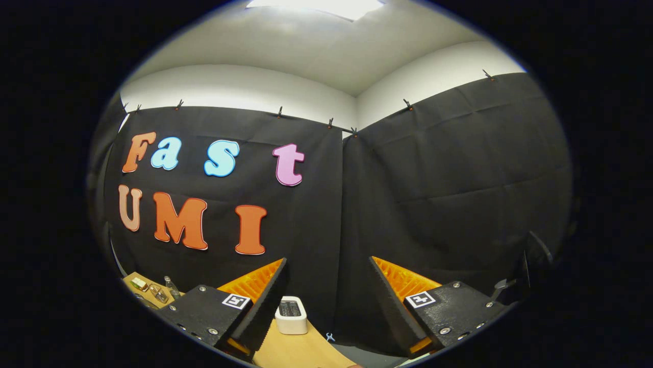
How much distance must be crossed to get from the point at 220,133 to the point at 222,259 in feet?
2.327

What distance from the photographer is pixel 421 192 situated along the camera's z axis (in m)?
0.582

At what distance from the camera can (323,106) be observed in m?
1.655

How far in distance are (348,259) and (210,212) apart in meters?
0.728

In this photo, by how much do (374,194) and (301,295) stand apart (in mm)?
709

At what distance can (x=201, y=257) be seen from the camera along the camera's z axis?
1.800 feet

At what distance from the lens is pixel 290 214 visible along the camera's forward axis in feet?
2.425

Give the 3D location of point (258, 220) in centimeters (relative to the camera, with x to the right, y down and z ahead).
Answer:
(-31.3, 16.7, 68.0)

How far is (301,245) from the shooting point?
729 mm

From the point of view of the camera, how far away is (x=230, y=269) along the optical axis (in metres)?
0.601

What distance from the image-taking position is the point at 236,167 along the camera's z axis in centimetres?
66.6

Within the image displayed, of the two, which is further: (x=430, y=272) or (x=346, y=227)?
(x=346, y=227)

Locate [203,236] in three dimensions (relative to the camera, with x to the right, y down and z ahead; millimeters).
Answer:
(-573, 256, 563)

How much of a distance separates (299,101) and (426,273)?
194.5 cm

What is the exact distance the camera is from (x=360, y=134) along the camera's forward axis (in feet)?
3.191

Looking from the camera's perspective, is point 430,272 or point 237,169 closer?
point 430,272

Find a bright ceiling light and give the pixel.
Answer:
[316,7]

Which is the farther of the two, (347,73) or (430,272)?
(347,73)
